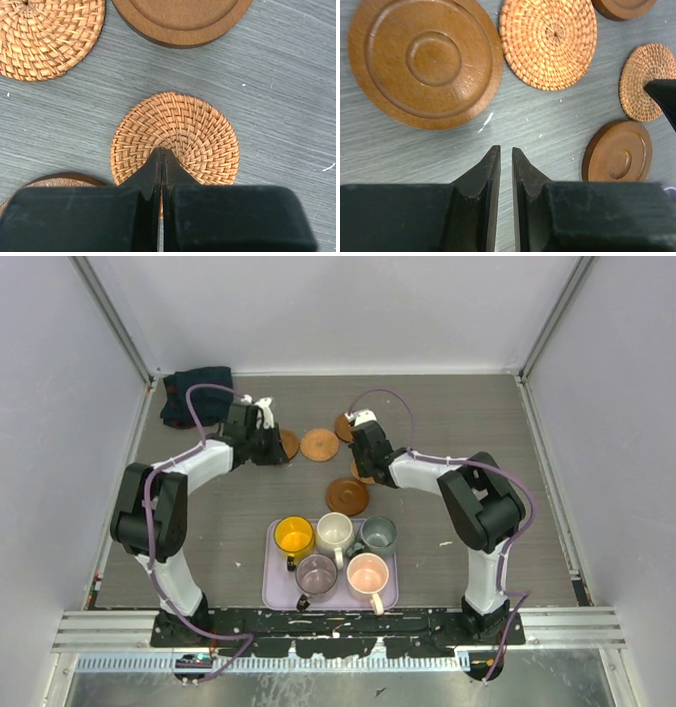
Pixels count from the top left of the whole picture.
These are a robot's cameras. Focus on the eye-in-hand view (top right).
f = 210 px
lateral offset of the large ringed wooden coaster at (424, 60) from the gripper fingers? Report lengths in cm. 6.2 cm to the left
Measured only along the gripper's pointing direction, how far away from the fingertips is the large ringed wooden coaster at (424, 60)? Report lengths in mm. 56 mm
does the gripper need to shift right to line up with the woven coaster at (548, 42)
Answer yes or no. yes
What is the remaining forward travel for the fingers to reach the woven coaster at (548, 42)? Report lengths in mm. 100 mm
